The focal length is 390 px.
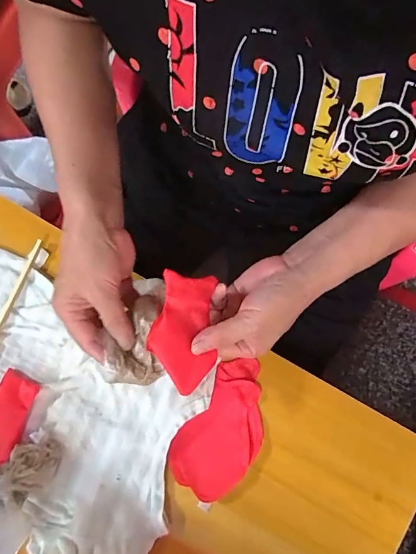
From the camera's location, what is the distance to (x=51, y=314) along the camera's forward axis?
419 mm

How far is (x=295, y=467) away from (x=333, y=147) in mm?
309

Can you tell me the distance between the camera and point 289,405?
1.346 ft

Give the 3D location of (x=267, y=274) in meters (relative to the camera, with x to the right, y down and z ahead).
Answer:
(0.055, -0.003, 0.364)

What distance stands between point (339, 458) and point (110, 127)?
0.393 meters

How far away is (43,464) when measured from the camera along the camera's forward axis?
15.18 inches

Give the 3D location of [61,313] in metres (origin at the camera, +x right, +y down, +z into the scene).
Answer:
(-0.127, 0.032, 0.339)

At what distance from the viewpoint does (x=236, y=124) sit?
28.4 centimetres

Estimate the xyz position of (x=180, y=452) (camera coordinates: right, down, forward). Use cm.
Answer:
(-2.8, 17.8, 39.7)

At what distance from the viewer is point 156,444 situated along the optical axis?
39.6cm

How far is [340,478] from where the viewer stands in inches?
15.49

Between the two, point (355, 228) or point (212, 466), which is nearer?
point (355, 228)

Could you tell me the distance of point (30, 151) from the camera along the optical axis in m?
0.827

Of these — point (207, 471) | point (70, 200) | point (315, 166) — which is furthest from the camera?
point (207, 471)

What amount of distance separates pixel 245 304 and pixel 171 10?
0.223 m

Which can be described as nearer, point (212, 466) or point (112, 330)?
point (112, 330)

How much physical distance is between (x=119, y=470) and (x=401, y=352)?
72.6cm

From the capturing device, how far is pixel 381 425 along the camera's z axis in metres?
0.397

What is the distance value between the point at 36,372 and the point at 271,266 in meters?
0.272

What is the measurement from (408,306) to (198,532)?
2.421 ft

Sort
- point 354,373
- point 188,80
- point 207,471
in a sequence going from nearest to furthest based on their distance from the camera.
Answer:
1. point 188,80
2. point 207,471
3. point 354,373

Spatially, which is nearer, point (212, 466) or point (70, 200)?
point (70, 200)

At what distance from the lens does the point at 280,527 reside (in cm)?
38.7
